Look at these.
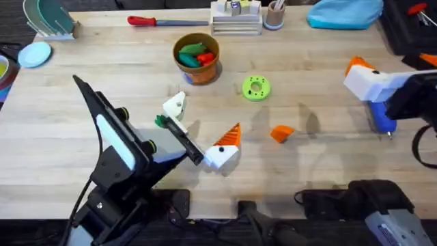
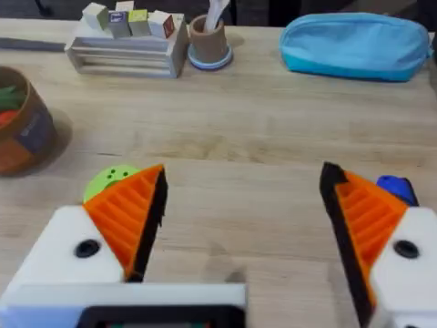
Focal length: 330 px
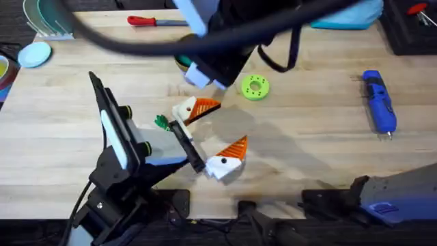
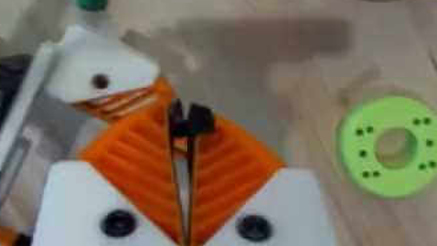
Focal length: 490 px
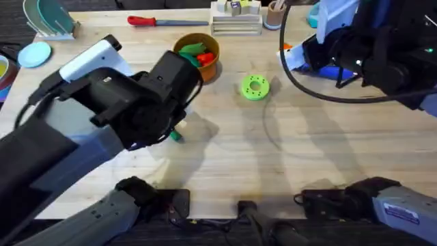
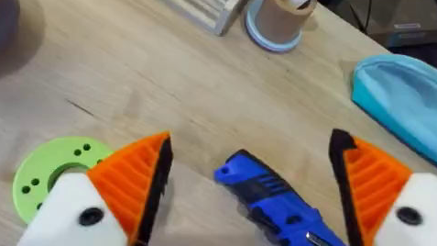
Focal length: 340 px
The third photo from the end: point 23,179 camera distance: 44.5 cm
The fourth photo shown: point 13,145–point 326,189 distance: 29.9 cm
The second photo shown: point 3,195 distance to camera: 48.6 cm
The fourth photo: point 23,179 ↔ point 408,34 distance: 37.1 cm
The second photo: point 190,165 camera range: 48.8 cm
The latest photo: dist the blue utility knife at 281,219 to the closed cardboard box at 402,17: 180.5 cm
